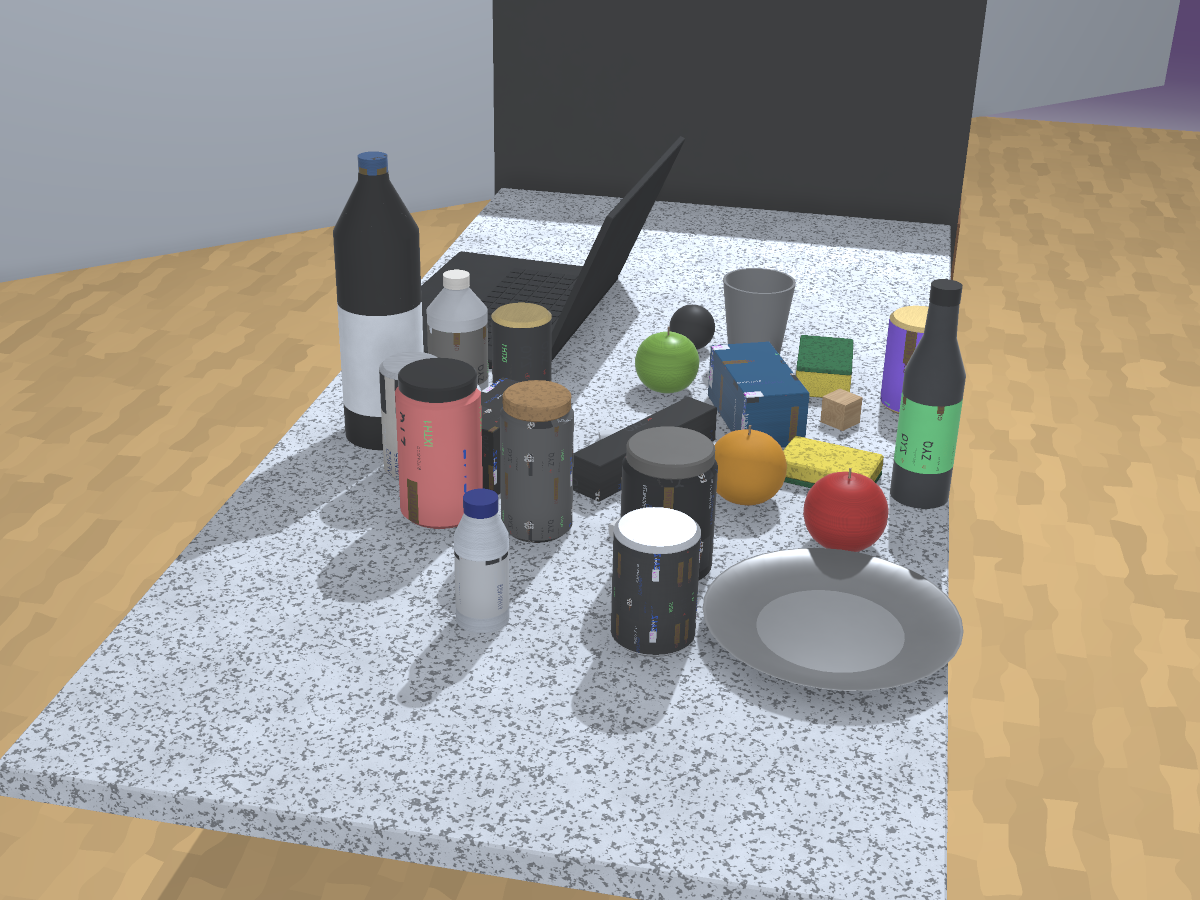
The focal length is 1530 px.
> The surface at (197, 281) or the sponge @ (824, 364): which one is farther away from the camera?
surface at (197, 281)
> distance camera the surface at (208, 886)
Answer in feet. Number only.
6.8
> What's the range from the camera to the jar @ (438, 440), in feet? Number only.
4.8
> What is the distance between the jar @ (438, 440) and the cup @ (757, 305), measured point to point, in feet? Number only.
1.7
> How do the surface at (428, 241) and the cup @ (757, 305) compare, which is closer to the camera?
cup @ (757, 305)
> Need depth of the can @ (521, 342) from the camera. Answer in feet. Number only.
5.4
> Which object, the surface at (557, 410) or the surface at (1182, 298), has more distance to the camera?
surface at (1182, 298)
